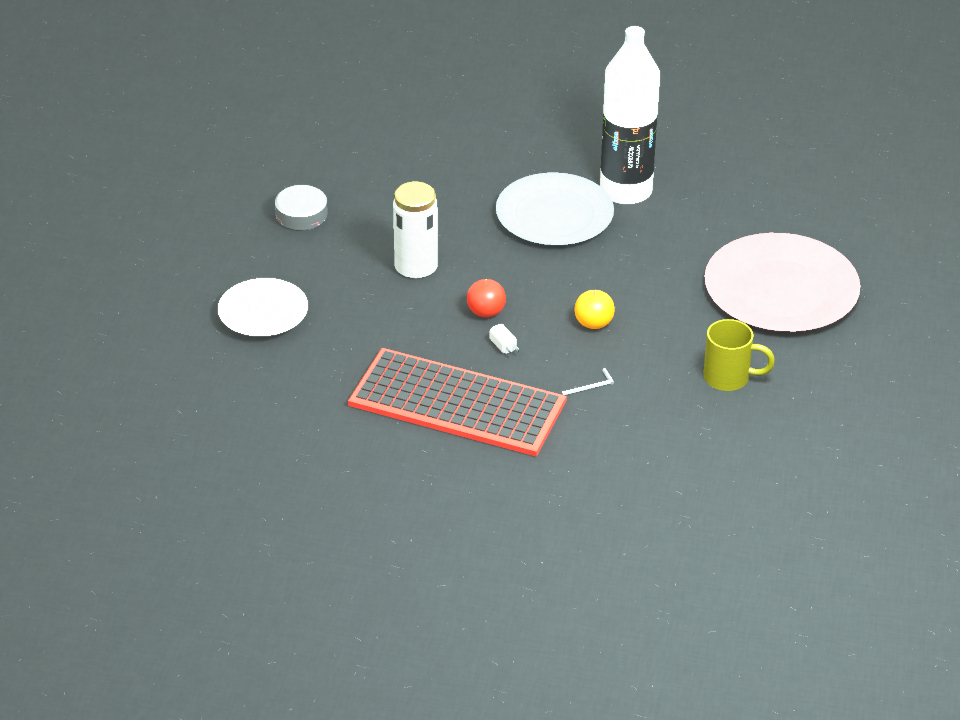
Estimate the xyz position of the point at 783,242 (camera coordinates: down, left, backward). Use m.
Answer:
(-0.190, -0.491, -3.881)

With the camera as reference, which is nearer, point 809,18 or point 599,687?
point 599,687

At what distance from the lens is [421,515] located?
343.2 cm

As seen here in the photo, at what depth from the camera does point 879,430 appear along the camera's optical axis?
3570 millimetres

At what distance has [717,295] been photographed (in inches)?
148.70

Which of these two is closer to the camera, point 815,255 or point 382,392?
point 382,392

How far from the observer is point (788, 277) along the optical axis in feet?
12.570

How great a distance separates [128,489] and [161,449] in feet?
0.304

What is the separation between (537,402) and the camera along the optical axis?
11.769ft

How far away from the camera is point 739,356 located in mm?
3591

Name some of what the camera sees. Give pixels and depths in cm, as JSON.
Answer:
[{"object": "mug", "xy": [731, 355], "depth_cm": 358.7}, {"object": "plug", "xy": [503, 339], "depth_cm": 368.0}]

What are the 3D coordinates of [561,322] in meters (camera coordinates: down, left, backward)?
(-0.059, -0.127, -3.752)

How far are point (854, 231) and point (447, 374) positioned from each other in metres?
0.760

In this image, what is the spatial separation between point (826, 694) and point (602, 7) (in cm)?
166.8

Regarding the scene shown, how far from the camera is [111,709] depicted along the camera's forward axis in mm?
3159

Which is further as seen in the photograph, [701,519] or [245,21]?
[245,21]

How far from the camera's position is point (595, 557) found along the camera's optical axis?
3.371 metres

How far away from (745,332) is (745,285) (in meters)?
0.205
